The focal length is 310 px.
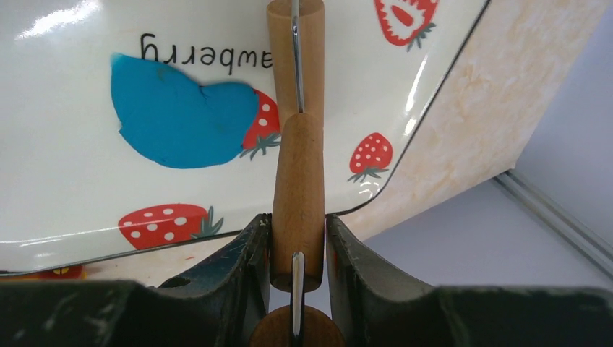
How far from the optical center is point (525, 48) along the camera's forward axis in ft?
1.020

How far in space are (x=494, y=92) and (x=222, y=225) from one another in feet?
1.046

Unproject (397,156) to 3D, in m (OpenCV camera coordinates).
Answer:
(0.092, -0.019, 0.318)

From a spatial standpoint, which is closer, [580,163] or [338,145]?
[338,145]

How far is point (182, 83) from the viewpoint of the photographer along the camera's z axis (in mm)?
188

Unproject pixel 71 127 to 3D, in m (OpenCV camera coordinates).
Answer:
(-0.136, -0.028, 0.178)

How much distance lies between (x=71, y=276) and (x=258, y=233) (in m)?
0.213

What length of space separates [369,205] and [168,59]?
11.39 inches

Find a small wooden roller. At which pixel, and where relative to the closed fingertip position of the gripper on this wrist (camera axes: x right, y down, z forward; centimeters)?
(298, 181), offset (0.0, -1.8, -0.9)

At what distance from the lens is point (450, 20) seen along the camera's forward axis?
0.241 metres

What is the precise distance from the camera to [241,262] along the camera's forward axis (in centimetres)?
8.6

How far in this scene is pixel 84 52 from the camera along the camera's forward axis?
0.157 m

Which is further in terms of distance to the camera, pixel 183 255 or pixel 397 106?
pixel 183 255

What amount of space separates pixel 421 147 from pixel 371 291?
32.0 centimetres

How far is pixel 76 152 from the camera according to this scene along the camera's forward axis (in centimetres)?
19.0

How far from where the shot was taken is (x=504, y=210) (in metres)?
0.541

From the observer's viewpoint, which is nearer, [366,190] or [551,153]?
[366,190]

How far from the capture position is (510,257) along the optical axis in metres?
0.485
